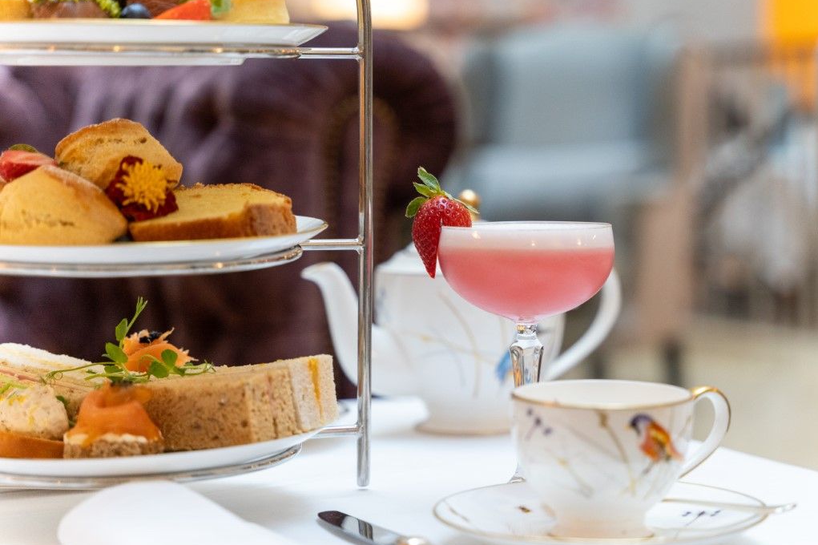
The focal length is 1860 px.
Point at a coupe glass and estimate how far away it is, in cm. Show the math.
Position in the image: (526, 274)
Endpoints: (445, 276), (611, 268)
Apparent span = √((611 − 445)² + (276 − 268)²) = 166 px
Actual span ≈ 9.3 cm
Distance = focal length × actual span ÷ apparent span = 1860 × 9.3 ÷ 166 = 104.2 cm
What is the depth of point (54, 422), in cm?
101.0
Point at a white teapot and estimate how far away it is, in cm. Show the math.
Position in the image: (443, 344)
Endpoints: (301, 274), (570, 367)
Apparent span = √((570 − 301)² + (367 − 274)²) = 285 px
Actual span ≈ 18.7 cm
Distance = focal length × actual span ÷ apparent span = 1860 × 18.7 ÷ 285 = 122.0 cm
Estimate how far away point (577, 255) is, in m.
1.030
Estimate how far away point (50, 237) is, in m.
0.981
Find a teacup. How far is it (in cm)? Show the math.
Position in the image: (609, 448)
Endpoints: (521, 463), (727, 429)
Apparent span = √((727 − 521)² + (463 − 429)²) = 209 px
Actual span ≈ 10.3 cm
Distance = focal length × actual span ÷ apparent span = 1860 × 10.3 ÷ 209 = 91.7 cm
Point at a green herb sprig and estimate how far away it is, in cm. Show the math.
Position in the image: (121, 361)
Endpoints: (43, 374), (210, 363)
Apparent span = √((210 − 43)² + (374 − 363)²) = 167 px
Actual span ≈ 9.5 cm
Distance = focal length × actual span ÷ apparent span = 1860 × 9.5 ÷ 167 = 105.8 cm
